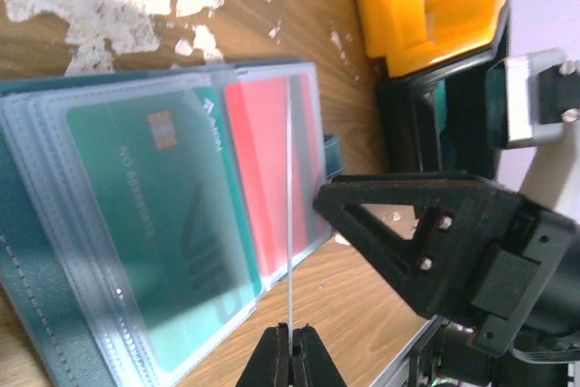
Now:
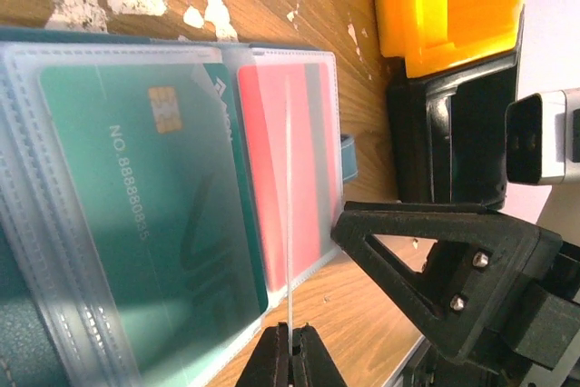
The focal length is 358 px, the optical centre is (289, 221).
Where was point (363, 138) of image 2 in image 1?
[353, 135]
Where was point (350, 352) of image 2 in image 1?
[350, 334]
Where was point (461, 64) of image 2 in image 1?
[441, 60]
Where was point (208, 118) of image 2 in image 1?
[199, 133]
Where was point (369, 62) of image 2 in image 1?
[356, 64]
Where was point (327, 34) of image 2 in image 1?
[309, 44]
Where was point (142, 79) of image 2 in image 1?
[142, 108]
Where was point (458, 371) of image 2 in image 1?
[464, 353]
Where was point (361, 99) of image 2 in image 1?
[349, 99]
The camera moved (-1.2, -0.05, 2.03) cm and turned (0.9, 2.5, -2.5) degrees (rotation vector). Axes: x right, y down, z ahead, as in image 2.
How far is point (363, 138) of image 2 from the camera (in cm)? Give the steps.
Same point in image 1: (353, 135)
Lens distortion: small
Without the rotation = (353, 135) rotated by (-0.9, -2.5, 2.5) degrees = (340, 144)
Parallax in x = 340 - 363 = -23 px
Pixels from centre = 340 - 289 = 51 px
Depth = (focal length * move right - pixels from centre * move ahead) / parallax = (358 * (-1.2) - 51 * 2.03) / (-23) = (-429.6 - 103.53) / (-23) = -533.13 / (-23) = 23.2 cm
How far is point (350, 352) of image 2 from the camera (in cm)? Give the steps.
Same point in image 1: (350, 334)
Lens distortion: small
Without the rotation = (350, 334) rotated by (-0.9, -2.5, 2.5) degrees = (329, 342)
Parallax in x = 329 - 350 = -21 px
Pixels from centre = 329 - 289 = 40 px
Depth = (focal length * move right - pixels from centre * move ahead) / parallax = (358 * (-1.2) - 40 * 2.03) / (-21) = (-429.6 - 81.2) / (-21) = -510.8 / (-21) = 24.3 cm
